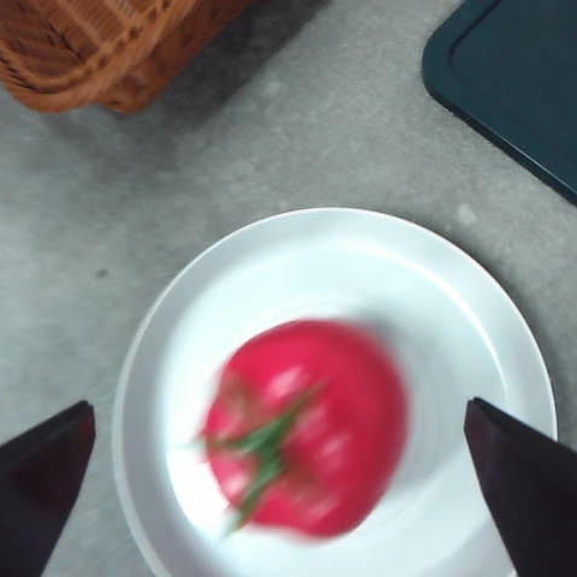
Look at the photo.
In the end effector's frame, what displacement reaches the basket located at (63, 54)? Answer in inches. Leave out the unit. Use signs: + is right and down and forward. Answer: -4.9, -3.3, 9.2
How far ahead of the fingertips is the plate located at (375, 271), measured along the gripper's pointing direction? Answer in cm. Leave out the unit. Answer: 13.4
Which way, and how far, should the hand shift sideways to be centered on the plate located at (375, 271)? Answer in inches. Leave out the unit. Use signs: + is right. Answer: 1.7
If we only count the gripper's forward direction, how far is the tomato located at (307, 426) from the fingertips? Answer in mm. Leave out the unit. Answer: 47
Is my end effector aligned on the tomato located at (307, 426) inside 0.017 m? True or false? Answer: false
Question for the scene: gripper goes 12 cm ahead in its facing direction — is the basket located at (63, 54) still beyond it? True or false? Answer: true
